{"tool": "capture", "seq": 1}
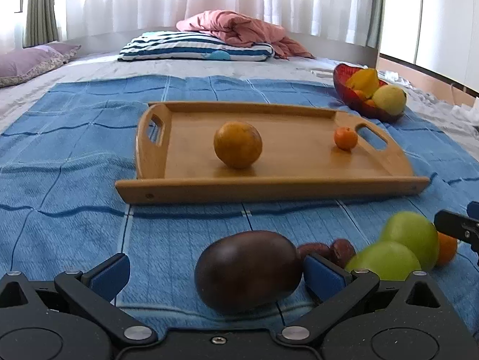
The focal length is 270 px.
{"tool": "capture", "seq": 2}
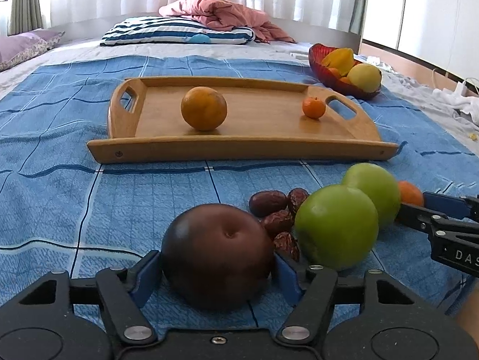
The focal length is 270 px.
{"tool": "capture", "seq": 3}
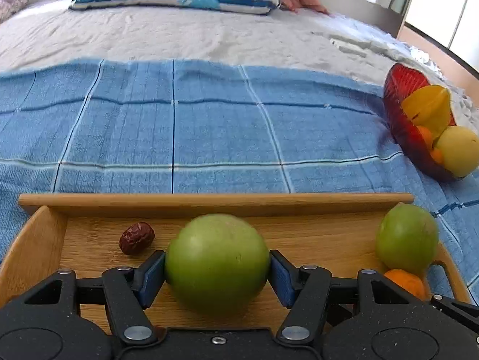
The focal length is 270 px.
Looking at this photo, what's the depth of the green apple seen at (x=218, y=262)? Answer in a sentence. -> The green apple seen at (x=218, y=262) is at a depth of 0.120 metres.
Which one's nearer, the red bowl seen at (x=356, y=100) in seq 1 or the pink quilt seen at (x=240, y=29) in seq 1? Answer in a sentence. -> Comparing the red bowl seen at (x=356, y=100) in seq 1 with the pink quilt seen at (x=240, y=29) in seq 1, the nearer to the camera is the red bowl.
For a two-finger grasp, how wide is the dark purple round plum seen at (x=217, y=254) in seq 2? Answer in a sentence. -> In reality, the dark purple round plum seen at (x=217, y=254) in seq 2 is 0.058 metres wide.
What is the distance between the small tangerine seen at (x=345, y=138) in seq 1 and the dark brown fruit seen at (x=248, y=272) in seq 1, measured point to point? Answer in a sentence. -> Measured point to point, the small tangerine seen at (x=345, y=138) in seq 1 and the dark brown fruit seen at (x=248, y=272) in seq 1 are 0.301 metres apart.
